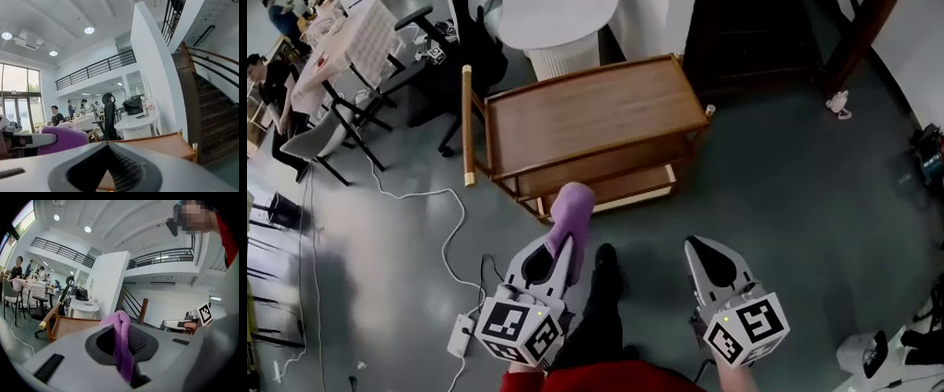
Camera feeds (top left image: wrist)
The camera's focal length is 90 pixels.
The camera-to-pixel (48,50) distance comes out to 466 cm.
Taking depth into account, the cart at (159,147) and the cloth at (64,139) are 52 cm apart.
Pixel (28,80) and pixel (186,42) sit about 763 cm from each other.
